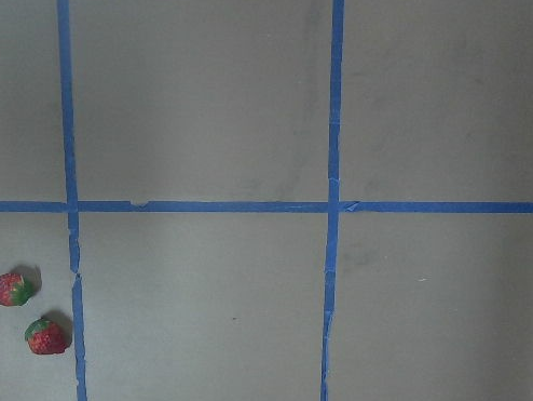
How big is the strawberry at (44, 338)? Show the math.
True size ~ 3.5 cm
Edges: (35, 321), (53, 354)
Size in pixels = sqrt((53 - 35)**2 + (354 - 321)**2) = 38 px
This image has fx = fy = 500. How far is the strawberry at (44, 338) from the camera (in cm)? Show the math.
Depth = focal length * true size / size in pixels = 500 * 3.5 / 38 = 46.1 cm
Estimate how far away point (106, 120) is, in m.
0.46
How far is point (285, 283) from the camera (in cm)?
48.3
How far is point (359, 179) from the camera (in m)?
0.47
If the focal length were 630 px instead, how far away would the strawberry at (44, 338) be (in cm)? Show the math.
Depth = focal length * true size / size in pixels = 630 * 3.5 / 38 = 58.0 cm
